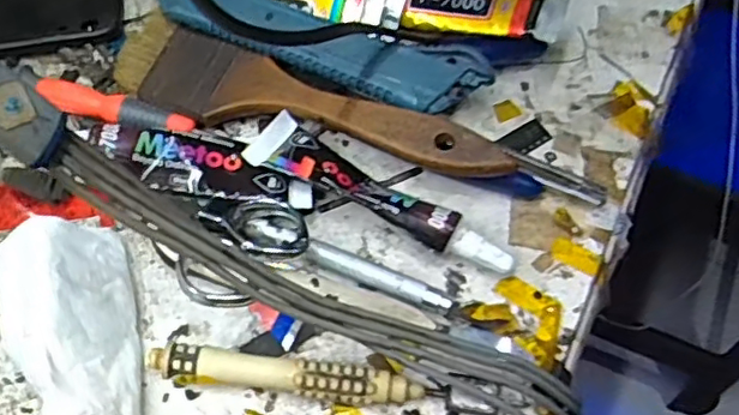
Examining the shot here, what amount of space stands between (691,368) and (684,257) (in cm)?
24.5

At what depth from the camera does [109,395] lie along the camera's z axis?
0.716ft

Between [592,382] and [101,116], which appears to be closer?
[101,116]

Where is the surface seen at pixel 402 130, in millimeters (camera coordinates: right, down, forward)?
(12, -30, 278)

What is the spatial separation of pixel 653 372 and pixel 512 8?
0.978m

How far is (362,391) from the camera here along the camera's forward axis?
0.231 meters

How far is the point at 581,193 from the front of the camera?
28.2cm

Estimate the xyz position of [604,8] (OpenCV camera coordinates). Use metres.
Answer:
(0.112, -0.094, 0.346)

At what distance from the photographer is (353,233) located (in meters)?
0.275

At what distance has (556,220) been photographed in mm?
282

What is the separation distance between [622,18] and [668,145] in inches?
23.03

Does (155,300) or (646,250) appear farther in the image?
(646,250)

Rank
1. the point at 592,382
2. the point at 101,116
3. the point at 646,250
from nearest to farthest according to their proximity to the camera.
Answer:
the point at 101,116, the point at 592,382, the point at 646,250

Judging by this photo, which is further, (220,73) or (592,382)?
(592,382)

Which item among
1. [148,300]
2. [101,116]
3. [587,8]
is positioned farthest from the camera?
[587,8]

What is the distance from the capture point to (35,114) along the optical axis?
15.9cm

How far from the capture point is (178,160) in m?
0.268

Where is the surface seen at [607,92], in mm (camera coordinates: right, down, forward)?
(105, -50, 318)

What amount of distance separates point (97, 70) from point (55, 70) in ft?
0.065

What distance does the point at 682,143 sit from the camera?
854 mm

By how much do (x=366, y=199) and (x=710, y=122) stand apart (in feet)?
2.250

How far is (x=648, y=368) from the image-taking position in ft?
3.702

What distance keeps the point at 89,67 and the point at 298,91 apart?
3.94 inches
